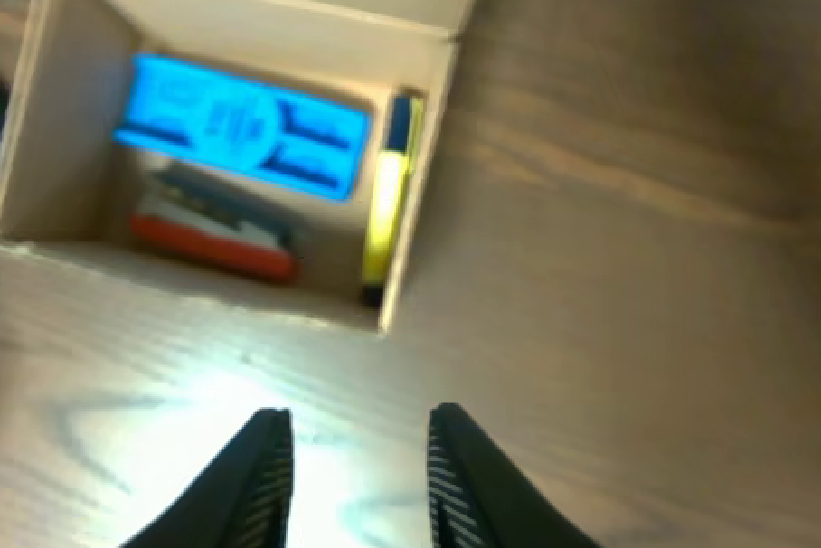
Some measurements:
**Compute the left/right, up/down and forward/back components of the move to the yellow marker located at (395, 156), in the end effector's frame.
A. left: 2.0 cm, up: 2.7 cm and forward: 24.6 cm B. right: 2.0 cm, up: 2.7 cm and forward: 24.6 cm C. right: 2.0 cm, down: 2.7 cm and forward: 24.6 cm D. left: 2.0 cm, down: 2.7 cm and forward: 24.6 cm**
C

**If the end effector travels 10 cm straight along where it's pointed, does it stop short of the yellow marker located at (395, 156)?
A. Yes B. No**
A

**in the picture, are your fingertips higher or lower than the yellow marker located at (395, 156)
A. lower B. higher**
A

